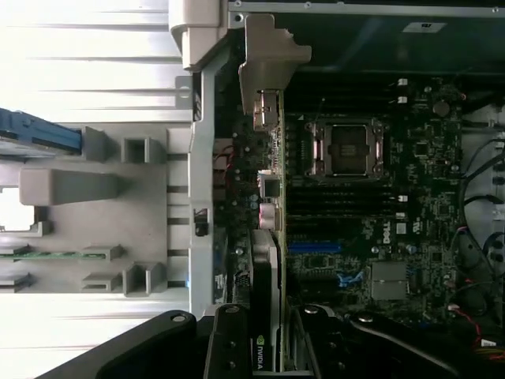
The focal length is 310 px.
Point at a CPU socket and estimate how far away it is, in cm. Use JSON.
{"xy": [348, 145], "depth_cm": 37.1}
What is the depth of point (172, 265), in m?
0.390
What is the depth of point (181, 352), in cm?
9.4
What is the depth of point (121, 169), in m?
0.382
